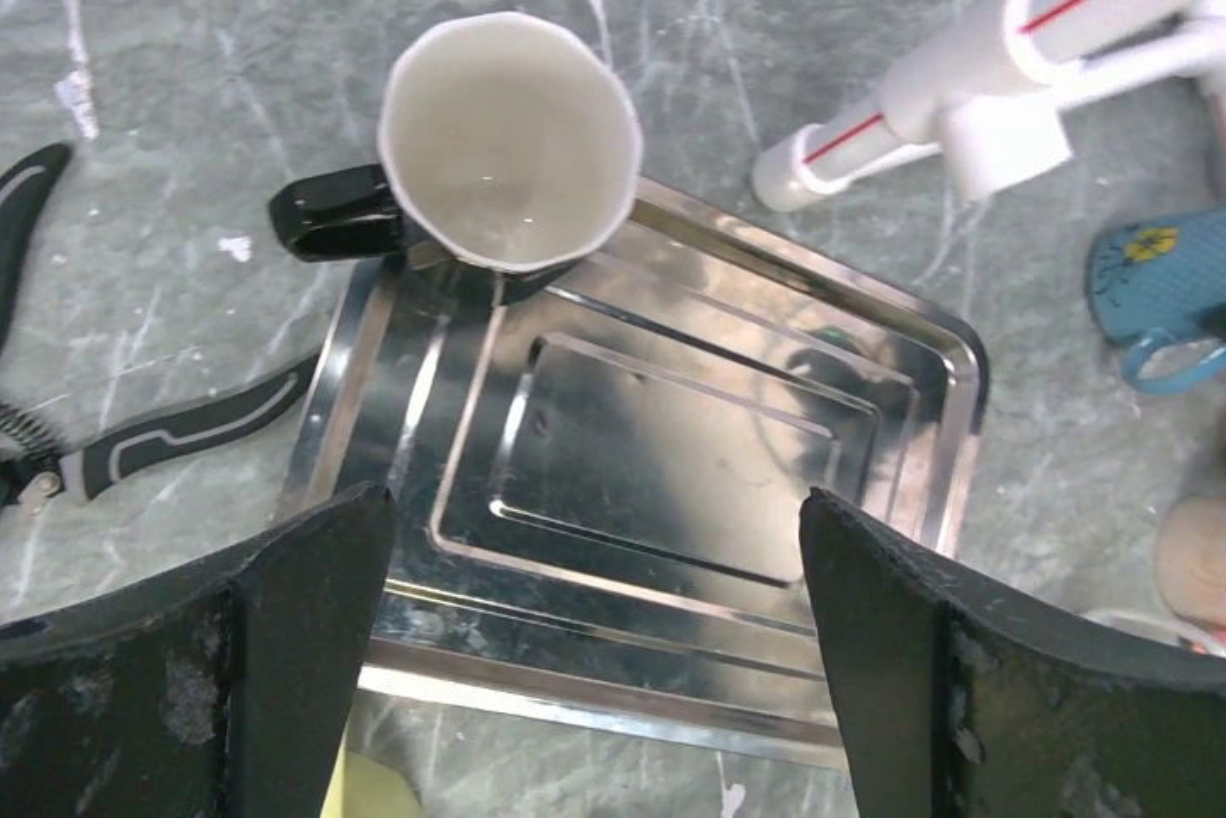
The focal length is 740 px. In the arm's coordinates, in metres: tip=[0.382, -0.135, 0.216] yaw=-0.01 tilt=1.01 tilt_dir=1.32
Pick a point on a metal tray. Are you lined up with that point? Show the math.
Metal tray: pixel (601, 426)
Spot straight below the gripper: (455, 484)
Gap right in the picture ~ 0.069 m
Gap up in the picture ~ 0.028 m
Picture right, in the arm's axes = (cos(yaw), sin(yaw)) = (cos(-0.01), sin(-0.01)) = (1.000, -0.010)
Picture up, in the arm's axes = (-sin(yaw), cos(yaw)) = (0.010, 1.000)
Move = gap right * picture right + gap up * picture up = 0.069 * (1.000, -0.010) + 0.028 * (0.010, 1.000) = (0.069, 0.027) m
New position = tip + move = (0.382, -0.135) + (0.069, 0.027) = (0.451, -0.108) m
Length of the move = sqrt(0.069**2 + 0.027**2) = 0.074 m
Lined up (within 0.02 m)? 0.074 >= 0.02, so no
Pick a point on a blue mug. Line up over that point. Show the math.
Blue mug: pixel (1179, 264)
Spot straight below the gripper: (455, 484)
Gap right in the picture ~ 0.408 m
Gap up in the picture ~ 0.131 m
Picture right, in the arm's axes = (cos(yaw), sin(yaw)) = (cos(-0.01), sin(-0.01)) = (1.000, -0.010)
Picture up, in the arm's axes = (-sin(yaw), cos(yaw)) = (0.010, 1.000)
Move = gap right * picture right + gap up * picture up = 0.408 * (1.000, -0.010) + 0.131 * (0.010, 1.000) = (0.409, 0.127) m
New position = tip + move = (0.382, -0.135) + (0.409, 0.127) = (0.791, -0.008) m
Length of the move = sqrt(0.409**2 + 0.127**2) = 0.428 m
Already lined up (within 0.02 m)? 0.428 >= 0.02, so no
